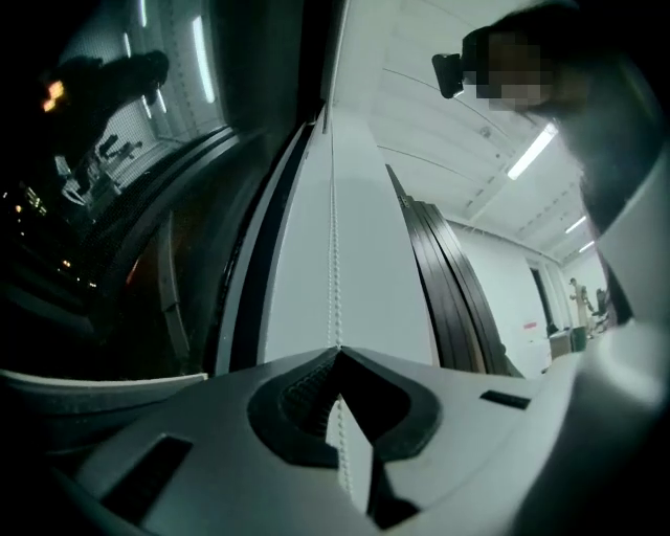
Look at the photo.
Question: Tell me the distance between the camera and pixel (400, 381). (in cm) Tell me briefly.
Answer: Roughly 5.8 centimetres from the viewpoint.

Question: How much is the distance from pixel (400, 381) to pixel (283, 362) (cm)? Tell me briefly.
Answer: Looks like 5.9 centimetres.

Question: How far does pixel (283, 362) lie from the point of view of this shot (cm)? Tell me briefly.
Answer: Roughly 7.4 centimetres.

